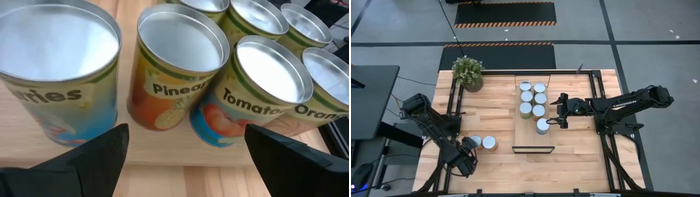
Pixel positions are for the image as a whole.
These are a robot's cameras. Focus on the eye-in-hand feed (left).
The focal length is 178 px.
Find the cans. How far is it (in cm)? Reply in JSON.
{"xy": [179, 71], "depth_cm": 10.5}
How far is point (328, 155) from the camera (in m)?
0.066
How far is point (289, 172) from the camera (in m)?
0.072
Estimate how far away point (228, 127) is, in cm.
15.8
